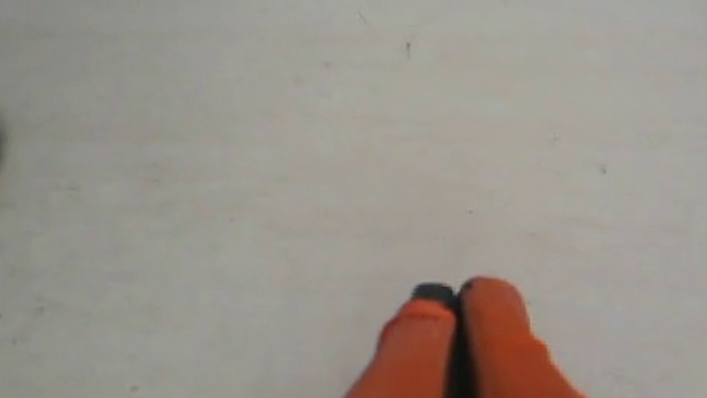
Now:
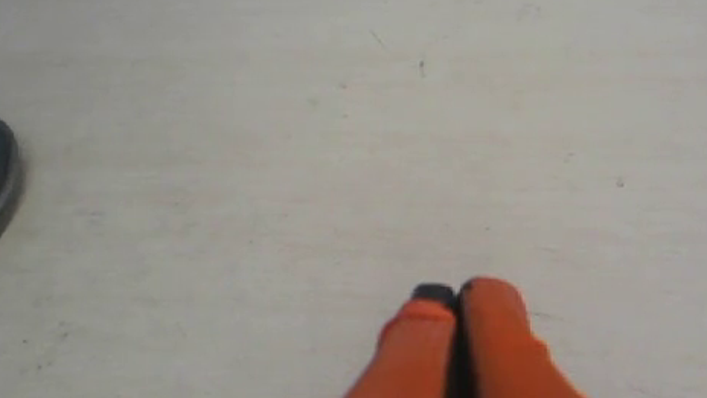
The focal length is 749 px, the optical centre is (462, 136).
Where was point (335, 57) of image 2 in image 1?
[321, 36]
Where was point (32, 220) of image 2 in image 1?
[8, 193]
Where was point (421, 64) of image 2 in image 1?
[408, 46]
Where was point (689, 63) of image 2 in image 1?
[677, 52]
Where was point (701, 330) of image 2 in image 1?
[682, 318]
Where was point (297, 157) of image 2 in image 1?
[281, 137]
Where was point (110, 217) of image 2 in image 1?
[88, 192]
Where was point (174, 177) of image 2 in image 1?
[154, 153]
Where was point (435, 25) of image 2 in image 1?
[422, 6]
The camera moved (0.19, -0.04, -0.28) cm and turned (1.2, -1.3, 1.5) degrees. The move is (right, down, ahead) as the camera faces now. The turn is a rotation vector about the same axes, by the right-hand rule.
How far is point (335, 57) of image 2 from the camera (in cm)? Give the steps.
In image 1: (321, 36)
Lens distortion: small
Corrected for the turn = (321, 36) rotated by (-1.2, 1.3, -1.5) degrees = (337, 56)
Disparity in x = 337 - 335 = 2 px, too small to triangulate
Depth ≈ 54.1 cm
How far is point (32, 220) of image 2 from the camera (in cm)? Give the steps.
In image 1: (8, 193)
Lens distortion: small
Corrected for the turn = (8, 193) rotated by (-1.2, 1.3, -1.5) degrees = (32, 219)
Disparity in y = 219 - 220 = -1 px, too small to triangulate
Depth ≈ 41.4 cm
